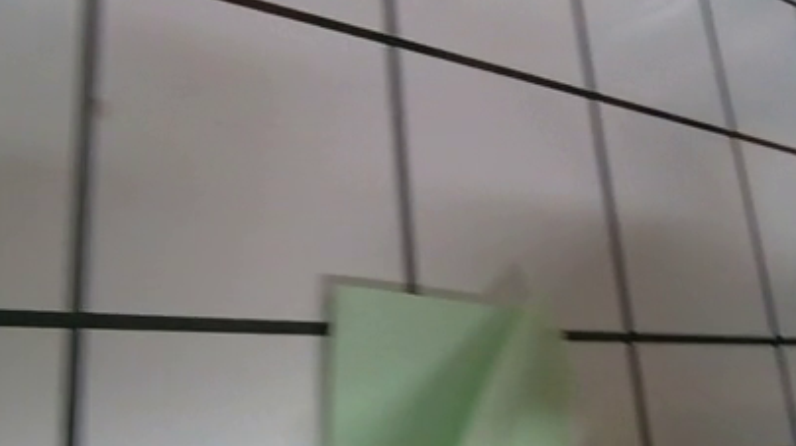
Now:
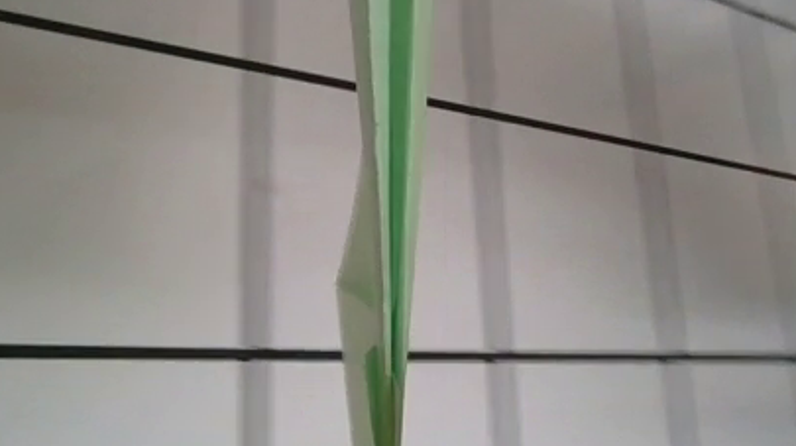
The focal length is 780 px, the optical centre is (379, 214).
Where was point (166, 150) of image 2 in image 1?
out of view
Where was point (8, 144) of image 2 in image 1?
out of view
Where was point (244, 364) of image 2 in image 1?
[63, 332]
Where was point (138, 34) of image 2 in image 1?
out of view
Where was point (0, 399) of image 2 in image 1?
out of view
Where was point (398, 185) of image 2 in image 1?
moved
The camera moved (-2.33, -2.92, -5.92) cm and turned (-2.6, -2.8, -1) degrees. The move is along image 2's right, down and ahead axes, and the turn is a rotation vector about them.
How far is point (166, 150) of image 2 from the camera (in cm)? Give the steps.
Same point in image 1: out of view, so can't triangulate
Depth by eye ≈ 25.0 cm
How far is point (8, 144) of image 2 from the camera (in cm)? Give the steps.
Same point in image 1: out of view, so can't triangulate
Depth by eye ≈ 22.6 cm
